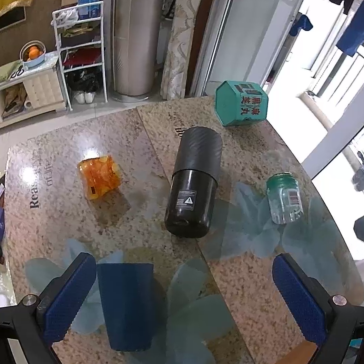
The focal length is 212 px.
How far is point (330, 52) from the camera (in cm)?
155.0
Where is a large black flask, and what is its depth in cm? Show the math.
Position in the image: (195, 182)
Endpoints: (171, 178), (217, 186)
Span in the image = √((217 - 171)² + (186 - 178)²) = 47 px
Physical span ≈ 7.0 cm
Distance from the camera = focal length · physical span / span in the image = 212 · 7.0 / 47 = 31.6 cm
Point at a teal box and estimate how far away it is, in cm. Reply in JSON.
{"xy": [242, 103], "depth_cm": 39.7}
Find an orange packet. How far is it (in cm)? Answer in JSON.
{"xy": [99, 177], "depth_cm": 28.9}
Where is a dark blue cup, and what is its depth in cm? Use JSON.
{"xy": [126, 305], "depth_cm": 21.1}
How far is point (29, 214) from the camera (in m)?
0.292
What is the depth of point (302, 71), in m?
1.764
